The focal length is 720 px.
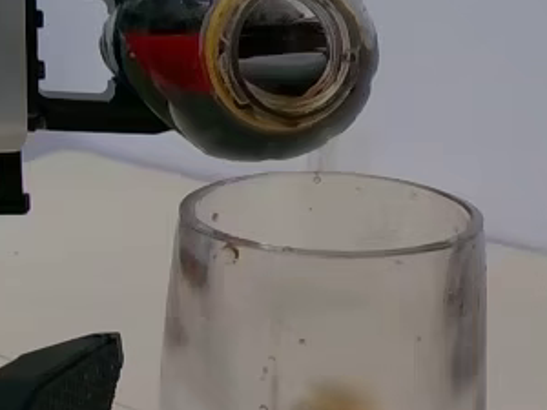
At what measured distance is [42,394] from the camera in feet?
0.239

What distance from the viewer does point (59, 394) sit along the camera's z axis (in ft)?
0.252

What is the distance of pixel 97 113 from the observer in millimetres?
174

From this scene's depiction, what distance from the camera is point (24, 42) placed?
157 mm

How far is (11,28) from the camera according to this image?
0.506 ft
